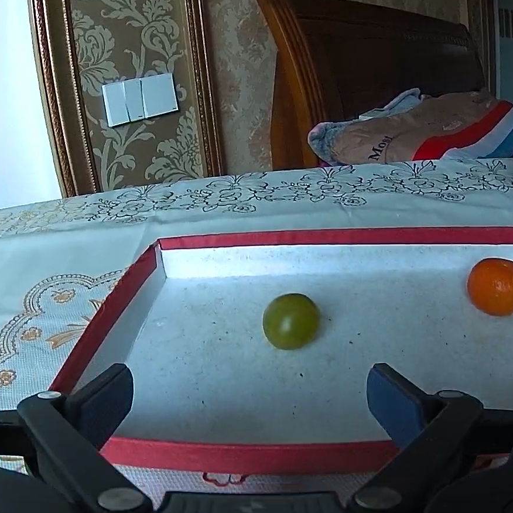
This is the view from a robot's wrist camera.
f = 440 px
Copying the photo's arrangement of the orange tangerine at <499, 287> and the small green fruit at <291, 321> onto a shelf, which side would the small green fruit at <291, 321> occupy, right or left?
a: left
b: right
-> a
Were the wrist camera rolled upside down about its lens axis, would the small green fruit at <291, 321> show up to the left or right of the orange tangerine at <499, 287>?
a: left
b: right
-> b
